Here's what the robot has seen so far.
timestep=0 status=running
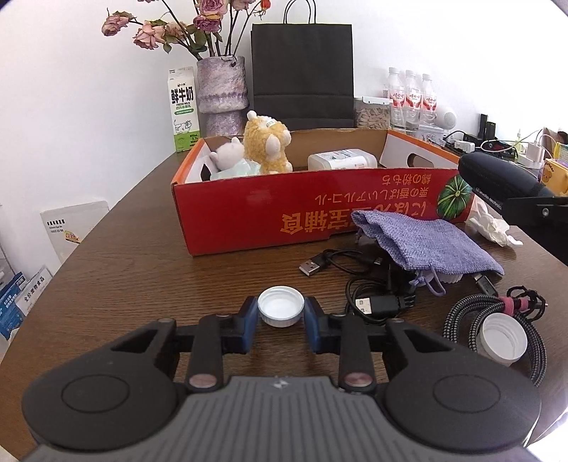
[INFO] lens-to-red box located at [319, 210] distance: 23.2 centimetres
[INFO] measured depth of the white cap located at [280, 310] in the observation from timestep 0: 15.3 centimetres
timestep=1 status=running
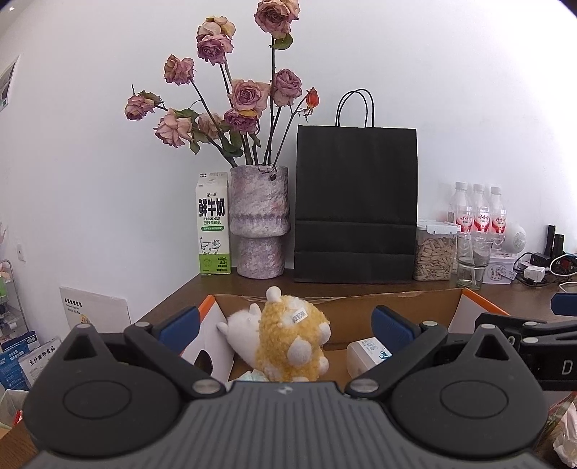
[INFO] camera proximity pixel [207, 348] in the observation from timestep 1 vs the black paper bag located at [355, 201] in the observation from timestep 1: pixel [207, 348] in the observation from timestep 1
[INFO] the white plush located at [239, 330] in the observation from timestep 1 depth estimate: 26.6 centimetres
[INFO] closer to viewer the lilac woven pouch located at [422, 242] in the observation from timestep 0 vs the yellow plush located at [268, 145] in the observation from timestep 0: the lilac woven pouch
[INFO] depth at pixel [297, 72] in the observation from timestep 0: 57.8 centimetres
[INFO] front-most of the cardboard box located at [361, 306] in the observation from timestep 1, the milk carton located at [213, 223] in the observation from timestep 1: the cardboard box
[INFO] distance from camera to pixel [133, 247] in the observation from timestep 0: 26.0 centimetres
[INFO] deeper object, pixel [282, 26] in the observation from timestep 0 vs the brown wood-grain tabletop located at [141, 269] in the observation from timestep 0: pixel [282, 26] in the observation from timestep 0
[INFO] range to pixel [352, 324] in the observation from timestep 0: 9.3 centimetres
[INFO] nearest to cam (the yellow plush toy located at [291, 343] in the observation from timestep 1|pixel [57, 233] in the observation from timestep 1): the yellow plush toy located at [291, 343] in the observation from timestep 1
